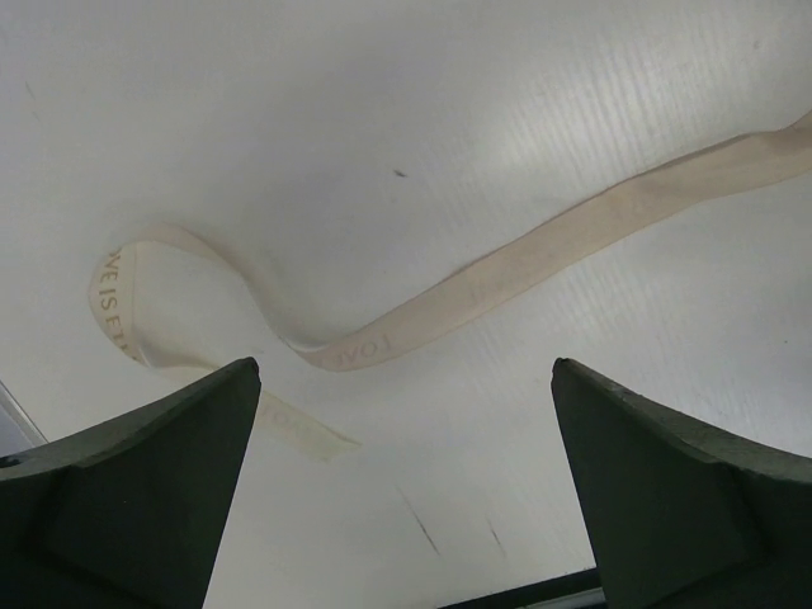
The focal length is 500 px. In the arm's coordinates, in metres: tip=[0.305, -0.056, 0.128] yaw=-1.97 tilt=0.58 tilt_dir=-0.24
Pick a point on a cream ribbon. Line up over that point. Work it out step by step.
Cream ribbon: pixel (751, 161)
Spot straight below the gripper: (429, 276)
Offset right in the picture: about 0.147 m
Offset up in the picture: about 0.058 m
Picture right, in the arm's axes = (cos(yaw), sin(yaw)) = (cos(-1.97), sin(-1.97)) = (-0.389, -0.921)
Picture up, in the arm's axes = (-sin(yaw), cos(yaw)) = (0.921, -0.389)
Move = offset right * picture right + offset up * picture up = 0.147 * (-0.389, -0.921) + 0.058 * (0.921, -0.389) = (-0.004, -0.158) m
Goal = tip + move = (0.305, -0.056) + (-0.004, -0.158) = (0.301, -0.214) m
Length of the move = sqrt((-0.004)^2 + (-0.158)^2) = 0.158 m
Lined up before the move (within 0.02 m)? 0.158 >= 0.02, so no
